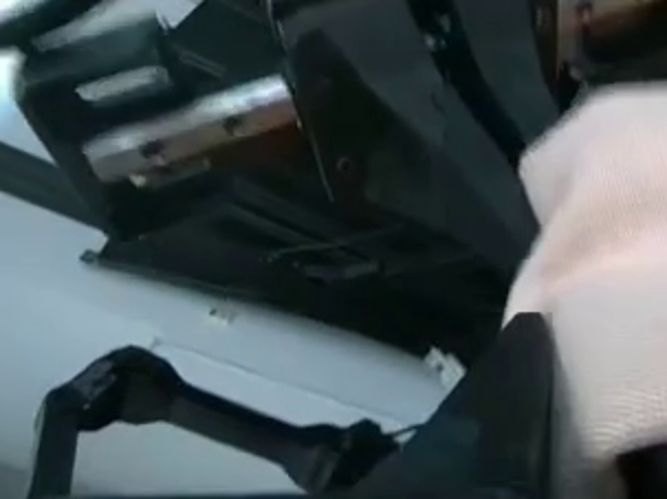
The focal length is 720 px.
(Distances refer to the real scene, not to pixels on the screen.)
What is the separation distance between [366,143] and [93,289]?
114.08 inches

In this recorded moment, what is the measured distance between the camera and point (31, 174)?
691 mm

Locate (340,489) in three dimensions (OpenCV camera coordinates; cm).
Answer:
(1.3, 28.1, 86.7)

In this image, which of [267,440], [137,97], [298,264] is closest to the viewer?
[137,97]

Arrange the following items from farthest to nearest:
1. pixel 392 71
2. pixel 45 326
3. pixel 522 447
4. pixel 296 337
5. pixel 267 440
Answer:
pixel 296 337, pixel 45 326, pixel 267 440, pixel 392 71, pixel 522 447

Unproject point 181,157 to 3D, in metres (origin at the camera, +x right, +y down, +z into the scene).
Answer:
(-0.037, -0.023, 0.191)

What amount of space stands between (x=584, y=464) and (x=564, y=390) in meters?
0.010

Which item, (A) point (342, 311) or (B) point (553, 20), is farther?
(A) point (342, 311)

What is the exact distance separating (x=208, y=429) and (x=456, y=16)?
0.702 metres

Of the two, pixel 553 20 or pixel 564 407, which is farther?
pixel 553 20

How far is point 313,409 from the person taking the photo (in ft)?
9.931

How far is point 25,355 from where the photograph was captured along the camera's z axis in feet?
9.247

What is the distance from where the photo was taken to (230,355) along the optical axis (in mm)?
3038

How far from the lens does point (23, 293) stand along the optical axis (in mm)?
2820

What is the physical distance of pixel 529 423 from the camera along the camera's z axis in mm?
68

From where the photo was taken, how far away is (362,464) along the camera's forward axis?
34.72 inches

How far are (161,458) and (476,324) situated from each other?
2.669 meters

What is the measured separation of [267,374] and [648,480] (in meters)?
3.017

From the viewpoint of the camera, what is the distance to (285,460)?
0.856 metres

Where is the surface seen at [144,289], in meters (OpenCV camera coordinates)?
(-0.728, 0.154, 3.095)

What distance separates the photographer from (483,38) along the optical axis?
0.160m

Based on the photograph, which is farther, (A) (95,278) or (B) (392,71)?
(A) (95,278)

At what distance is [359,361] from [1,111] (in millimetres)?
1890
